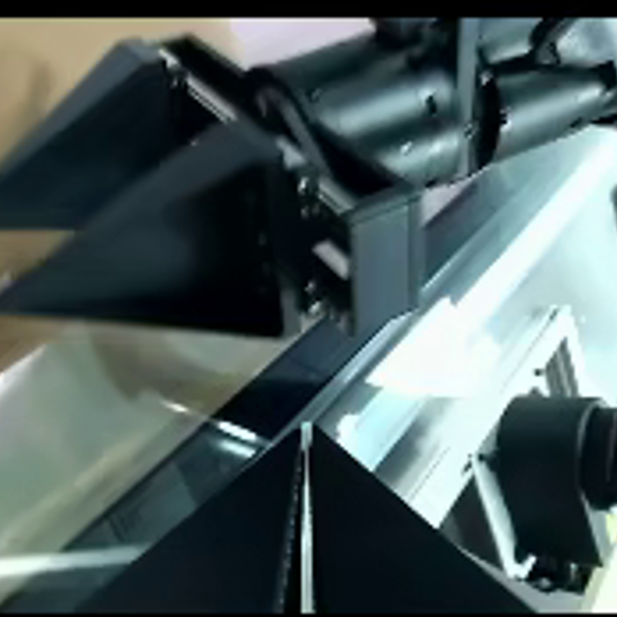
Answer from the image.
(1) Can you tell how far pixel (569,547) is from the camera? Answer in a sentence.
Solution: Pixel (569,547) sits about 0.69 m away.
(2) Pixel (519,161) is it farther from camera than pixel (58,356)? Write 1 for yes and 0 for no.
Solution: 1
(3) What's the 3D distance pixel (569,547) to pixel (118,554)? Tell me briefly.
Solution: Around 0.41 m.
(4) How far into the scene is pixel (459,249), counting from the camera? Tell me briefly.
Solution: Around 0.74 m.
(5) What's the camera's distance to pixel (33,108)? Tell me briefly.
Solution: 0.39 m.
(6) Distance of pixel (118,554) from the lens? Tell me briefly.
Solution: About 0.44 m.
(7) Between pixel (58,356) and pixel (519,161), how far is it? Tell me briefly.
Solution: Roughly 0.56 m.
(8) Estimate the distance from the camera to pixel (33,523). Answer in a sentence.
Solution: I'd say 0.40 m.
